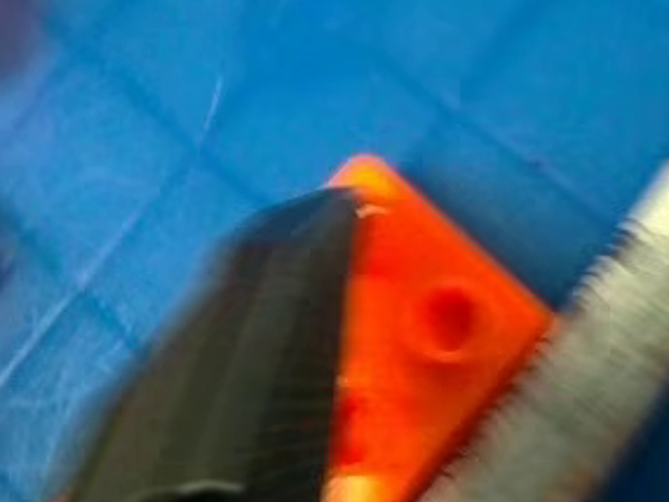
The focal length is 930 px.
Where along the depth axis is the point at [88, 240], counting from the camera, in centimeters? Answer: 13.1 centimeters
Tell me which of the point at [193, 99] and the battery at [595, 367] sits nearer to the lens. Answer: the battery at [595, 367]
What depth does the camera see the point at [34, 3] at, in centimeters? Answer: 14.3 centimeters
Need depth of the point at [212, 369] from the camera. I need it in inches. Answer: 2.9 inches
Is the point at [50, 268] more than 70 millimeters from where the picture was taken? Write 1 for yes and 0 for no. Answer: 1
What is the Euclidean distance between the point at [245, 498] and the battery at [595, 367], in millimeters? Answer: 47 millimeters
